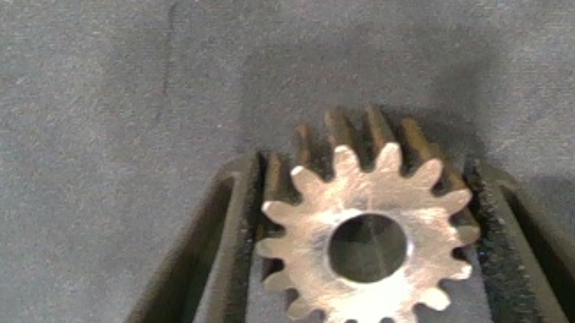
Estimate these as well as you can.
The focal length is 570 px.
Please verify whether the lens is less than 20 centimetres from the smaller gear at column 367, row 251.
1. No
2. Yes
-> 2
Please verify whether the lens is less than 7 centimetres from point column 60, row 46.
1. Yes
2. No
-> 2
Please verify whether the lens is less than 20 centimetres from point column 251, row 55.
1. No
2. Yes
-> 2
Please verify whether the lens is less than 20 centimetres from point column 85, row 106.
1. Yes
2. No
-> 1
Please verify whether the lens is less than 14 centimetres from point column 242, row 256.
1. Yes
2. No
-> 1
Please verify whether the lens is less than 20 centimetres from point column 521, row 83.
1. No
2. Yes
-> 2
